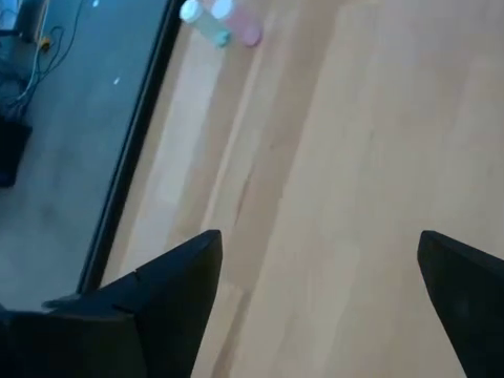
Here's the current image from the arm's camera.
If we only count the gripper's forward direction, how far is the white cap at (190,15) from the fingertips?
32.9 cm
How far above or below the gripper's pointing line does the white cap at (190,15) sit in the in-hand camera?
up: 11.3 cm
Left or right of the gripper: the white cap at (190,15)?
left
